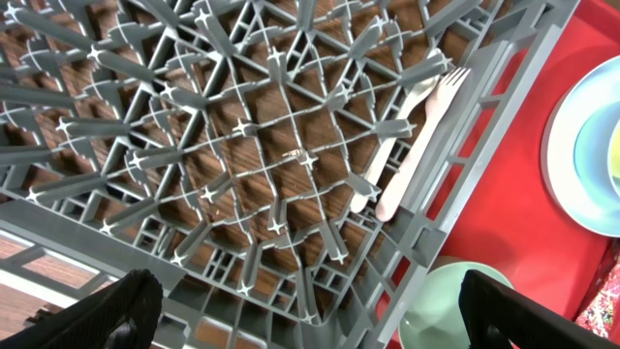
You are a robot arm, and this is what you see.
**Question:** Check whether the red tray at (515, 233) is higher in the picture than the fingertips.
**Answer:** yes

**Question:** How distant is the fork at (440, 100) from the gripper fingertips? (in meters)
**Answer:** 0.241 m

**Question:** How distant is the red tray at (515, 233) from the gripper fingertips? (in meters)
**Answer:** 0.328 m

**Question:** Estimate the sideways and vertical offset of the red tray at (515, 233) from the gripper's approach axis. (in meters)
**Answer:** 0.221 m to the right, then 0.131 m down

